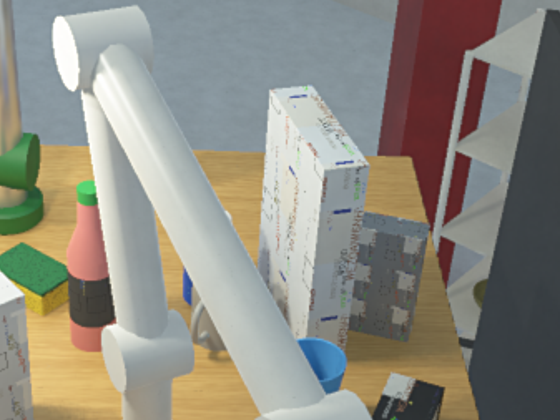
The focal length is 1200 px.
The camera sees the point at (x=62, y=166) at a depth of 189cm.
The point at (x=25, y=200) appears at a camera distance of 174cm.
The distance separating the point at (x=266, y=251) and the point at (x=62, y=166) is roughly 44cm.
The depth of the point at (x=412, y=392) is 139cm.
